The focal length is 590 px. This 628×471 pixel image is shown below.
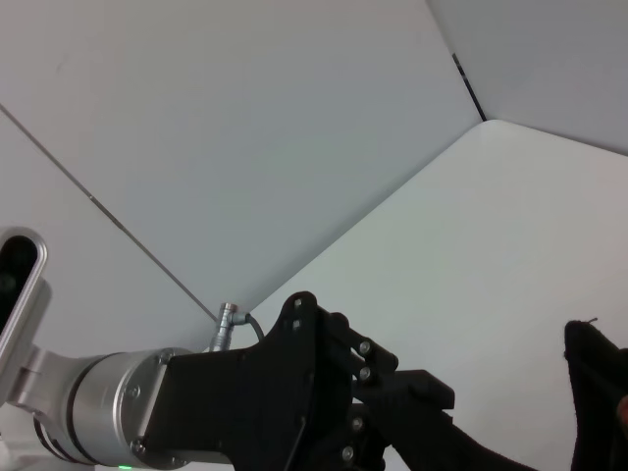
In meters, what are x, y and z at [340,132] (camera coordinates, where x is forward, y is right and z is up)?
(0.680, 0.022, 0.119)

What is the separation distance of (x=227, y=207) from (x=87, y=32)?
21.9cm

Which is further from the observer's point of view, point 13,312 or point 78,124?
point 78,124

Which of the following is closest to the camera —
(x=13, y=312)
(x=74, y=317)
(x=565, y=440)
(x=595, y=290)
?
(x=13, y=312)

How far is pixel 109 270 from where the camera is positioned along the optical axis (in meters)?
0.637

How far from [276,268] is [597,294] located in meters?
0.371

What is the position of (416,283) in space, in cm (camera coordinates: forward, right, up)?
(56.0, 9.0, -4.3)

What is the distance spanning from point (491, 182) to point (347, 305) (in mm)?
195

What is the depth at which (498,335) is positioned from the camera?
0.465m

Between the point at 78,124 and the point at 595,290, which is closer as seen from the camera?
the point at 595,290

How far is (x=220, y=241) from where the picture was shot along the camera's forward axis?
0.673 meters

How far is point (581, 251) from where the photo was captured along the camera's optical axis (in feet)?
1.584

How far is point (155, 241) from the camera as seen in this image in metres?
0.645

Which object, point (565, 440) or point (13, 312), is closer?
point (13, 312)

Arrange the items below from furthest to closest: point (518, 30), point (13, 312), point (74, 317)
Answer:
point (74, 317) > point (518, 30) > point (13, 312)

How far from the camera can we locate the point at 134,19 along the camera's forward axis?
561mm

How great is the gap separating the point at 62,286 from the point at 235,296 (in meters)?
0.187

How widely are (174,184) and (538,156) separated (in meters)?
0.376

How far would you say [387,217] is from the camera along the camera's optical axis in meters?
0.667

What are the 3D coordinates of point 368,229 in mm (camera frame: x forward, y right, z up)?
(670, 54, 9)

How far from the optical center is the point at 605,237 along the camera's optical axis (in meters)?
0.480

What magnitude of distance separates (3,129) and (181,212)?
18.3 centimetres

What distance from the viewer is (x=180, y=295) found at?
67.8 cm
